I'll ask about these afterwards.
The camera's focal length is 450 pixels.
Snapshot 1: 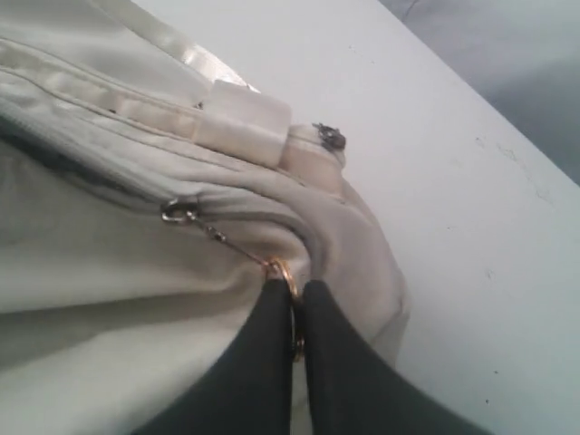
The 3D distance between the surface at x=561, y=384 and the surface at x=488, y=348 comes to 2.5 inches.
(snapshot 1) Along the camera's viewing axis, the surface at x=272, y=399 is 2.7 inches out.
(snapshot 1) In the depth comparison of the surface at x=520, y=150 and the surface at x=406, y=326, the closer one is the surface at x=406, y=326.
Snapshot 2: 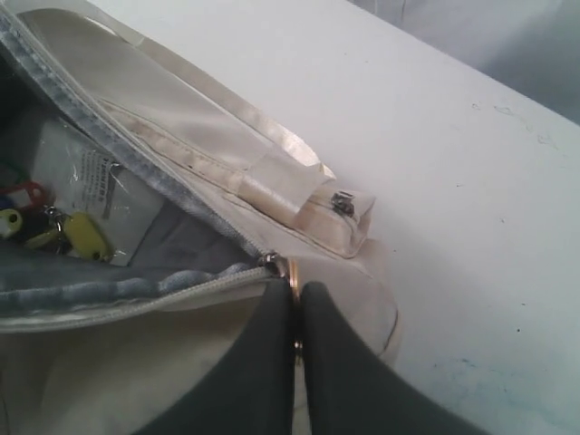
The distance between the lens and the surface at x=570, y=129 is 17.7 inches.
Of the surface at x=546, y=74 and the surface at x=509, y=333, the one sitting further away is the surface at x=546, y=74.
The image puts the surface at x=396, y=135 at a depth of 18.2 inches.
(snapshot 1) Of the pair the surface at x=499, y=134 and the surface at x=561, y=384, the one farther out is the surface at x=499, y=134.
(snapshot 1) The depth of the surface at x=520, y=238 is 15.2 inches.
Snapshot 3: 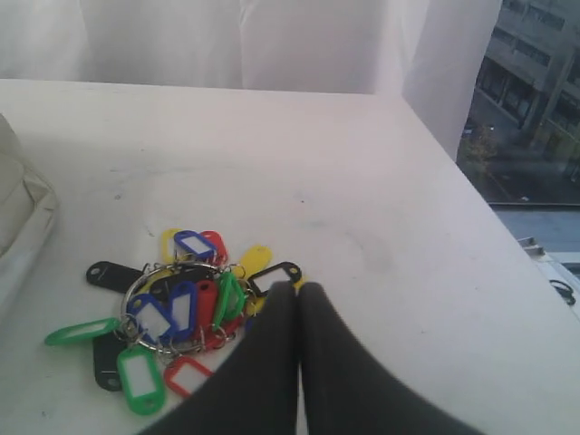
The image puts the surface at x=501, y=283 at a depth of 15.2 inches.
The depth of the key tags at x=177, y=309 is 12.8 inches.
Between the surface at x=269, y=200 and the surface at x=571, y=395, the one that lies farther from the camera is the surface at x=269, y=200.
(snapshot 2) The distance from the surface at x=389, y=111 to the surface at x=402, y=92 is 1.1 inches.
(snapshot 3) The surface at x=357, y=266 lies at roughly 15.3 inches from the camera.
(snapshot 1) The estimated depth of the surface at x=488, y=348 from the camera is 13.8 inches.
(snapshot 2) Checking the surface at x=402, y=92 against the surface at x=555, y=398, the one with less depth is the surface at x=555, y=398.
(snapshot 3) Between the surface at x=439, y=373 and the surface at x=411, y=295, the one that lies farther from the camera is the surface at x=411, y=295.
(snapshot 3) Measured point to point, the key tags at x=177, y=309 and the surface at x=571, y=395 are 10.8 inches apart.
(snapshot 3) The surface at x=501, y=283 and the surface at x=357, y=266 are 4.8 inches apart.
